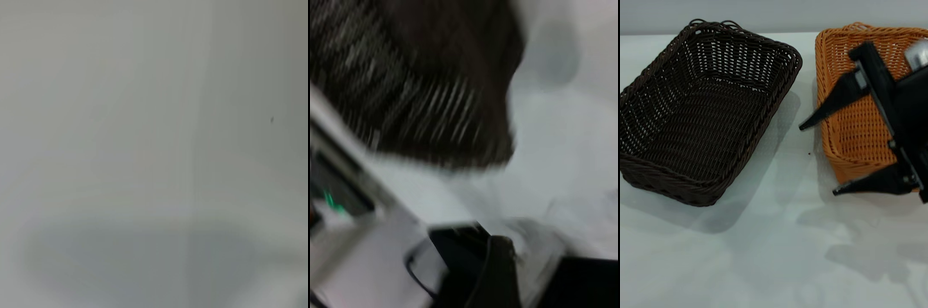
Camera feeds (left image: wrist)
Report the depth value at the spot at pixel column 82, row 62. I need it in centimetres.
38.9
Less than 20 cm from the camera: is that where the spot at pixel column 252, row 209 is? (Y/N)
N
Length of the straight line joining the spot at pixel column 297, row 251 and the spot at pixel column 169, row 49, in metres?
0.104
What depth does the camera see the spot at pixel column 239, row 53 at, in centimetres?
38.7
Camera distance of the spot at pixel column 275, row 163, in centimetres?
38.1
